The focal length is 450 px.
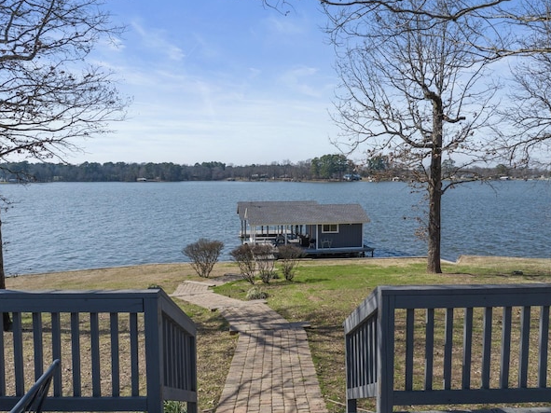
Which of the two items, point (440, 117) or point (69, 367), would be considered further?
point (440, 117)

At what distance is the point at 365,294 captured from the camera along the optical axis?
34.3 feet

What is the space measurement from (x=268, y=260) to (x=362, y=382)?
39.5 ft

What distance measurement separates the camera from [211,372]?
230 inches

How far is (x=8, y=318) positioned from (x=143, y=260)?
18.2 m

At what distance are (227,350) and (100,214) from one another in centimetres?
5574

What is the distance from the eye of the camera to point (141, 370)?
6115 mm

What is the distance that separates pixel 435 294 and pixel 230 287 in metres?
11.4

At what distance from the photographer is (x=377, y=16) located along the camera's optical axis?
499cm

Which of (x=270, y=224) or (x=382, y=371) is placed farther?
(x=270, y=224)

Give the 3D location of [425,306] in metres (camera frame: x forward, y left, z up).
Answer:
(2.64, -0.88, -0.59)

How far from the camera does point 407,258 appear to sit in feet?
76.1

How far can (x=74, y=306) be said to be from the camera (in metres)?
2.67

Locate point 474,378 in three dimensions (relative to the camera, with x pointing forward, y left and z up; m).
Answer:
(4.94, -2.19, -1.90)

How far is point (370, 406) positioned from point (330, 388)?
2.02ft

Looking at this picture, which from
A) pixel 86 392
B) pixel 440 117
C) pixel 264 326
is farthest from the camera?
pixel 440 117

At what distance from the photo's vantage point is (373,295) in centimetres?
279

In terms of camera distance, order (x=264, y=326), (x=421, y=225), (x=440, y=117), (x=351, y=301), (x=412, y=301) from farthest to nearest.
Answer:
(x=421, y=225) > (x=440, y=117) > (x=351, y=301) > (x=264, y=326) > (x=412, y=301)

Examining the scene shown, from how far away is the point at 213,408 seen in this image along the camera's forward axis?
4539 mm

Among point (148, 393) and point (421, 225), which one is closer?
point (148, 393)

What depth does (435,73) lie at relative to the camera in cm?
1338

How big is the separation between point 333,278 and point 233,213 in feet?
147

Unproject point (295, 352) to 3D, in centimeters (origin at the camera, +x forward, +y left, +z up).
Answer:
(633, -28, -206)
